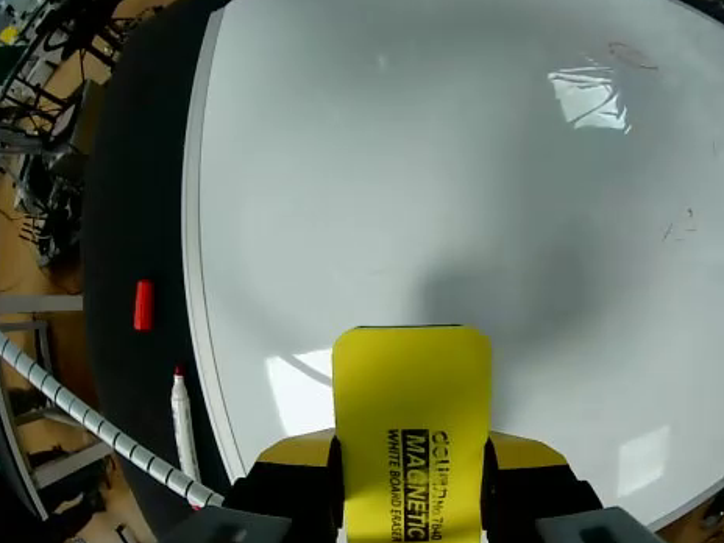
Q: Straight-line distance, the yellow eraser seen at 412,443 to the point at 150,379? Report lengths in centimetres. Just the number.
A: 24.0
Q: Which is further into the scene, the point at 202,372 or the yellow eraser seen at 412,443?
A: point at 202,372
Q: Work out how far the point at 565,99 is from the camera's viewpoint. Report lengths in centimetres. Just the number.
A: 17.7
